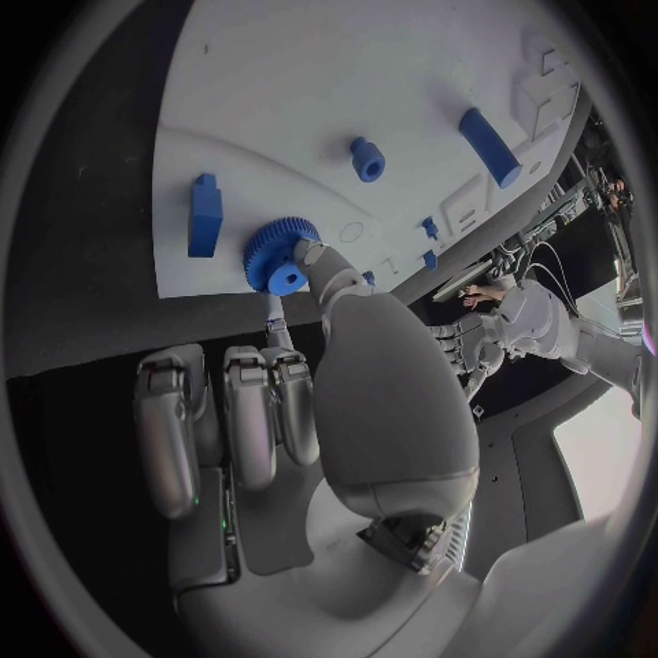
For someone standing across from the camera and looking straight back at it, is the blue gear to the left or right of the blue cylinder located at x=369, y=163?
Right.

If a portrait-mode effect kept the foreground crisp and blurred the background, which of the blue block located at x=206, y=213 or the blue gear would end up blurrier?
The blue gear.

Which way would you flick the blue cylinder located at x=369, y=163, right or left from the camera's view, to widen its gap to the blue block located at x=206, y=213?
Right.

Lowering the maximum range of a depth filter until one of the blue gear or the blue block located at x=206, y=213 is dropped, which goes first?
The blue gear.

